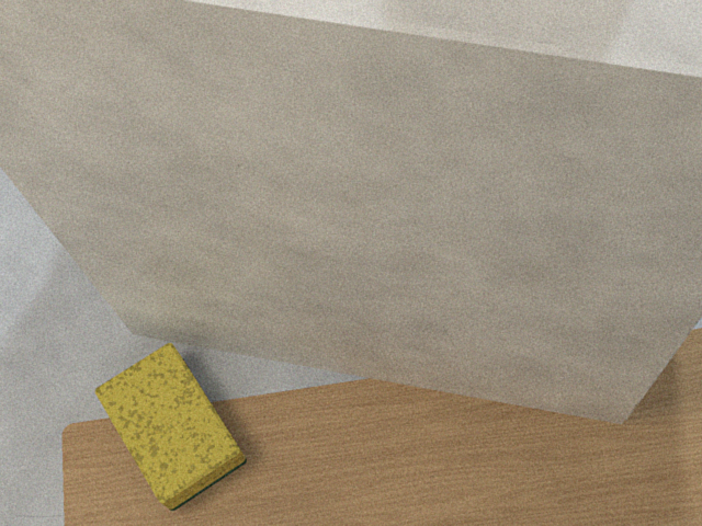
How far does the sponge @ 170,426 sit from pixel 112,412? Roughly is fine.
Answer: 4 cm.
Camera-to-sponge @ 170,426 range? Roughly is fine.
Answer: 69 cm.
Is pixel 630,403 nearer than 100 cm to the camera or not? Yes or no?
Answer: Yes.
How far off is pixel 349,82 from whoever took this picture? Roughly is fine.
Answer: 38 cm.
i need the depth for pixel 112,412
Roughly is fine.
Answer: 70 cm.
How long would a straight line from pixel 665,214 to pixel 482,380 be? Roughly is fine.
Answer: 28 cm.
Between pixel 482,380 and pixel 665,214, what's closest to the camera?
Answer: Pixel 665,214.
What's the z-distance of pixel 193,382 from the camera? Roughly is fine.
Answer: 71 cm.
